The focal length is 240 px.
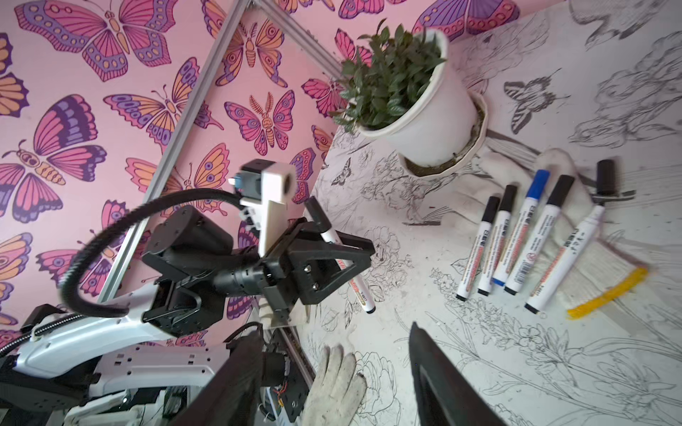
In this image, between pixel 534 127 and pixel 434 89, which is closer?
pixel 434 89

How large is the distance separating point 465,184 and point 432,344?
347 millimetres

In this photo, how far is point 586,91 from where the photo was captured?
0.298 m

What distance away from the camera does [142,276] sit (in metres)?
0.656

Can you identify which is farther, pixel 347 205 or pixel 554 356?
pixel 347 205

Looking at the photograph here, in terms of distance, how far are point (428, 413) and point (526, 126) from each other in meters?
0.390

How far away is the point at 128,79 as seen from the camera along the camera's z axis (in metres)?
0.565

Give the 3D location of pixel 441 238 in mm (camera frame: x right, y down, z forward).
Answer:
(169, 44, 379)

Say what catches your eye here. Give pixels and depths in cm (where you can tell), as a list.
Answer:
- black cap (606,176): 25.0 cm
- sixth pen (356,286)

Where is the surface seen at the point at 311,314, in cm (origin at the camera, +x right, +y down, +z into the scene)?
(-5.4, 23.2, 56.4)

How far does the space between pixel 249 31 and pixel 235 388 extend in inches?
31.95

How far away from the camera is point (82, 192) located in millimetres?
566

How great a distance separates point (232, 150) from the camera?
0.704 meters

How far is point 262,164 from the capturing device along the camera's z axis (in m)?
0.233

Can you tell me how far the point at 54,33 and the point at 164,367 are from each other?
2.181ft

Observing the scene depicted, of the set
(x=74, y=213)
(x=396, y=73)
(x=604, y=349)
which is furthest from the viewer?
(x=74, y=213)

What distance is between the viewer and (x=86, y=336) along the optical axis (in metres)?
0.276

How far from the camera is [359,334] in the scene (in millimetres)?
438
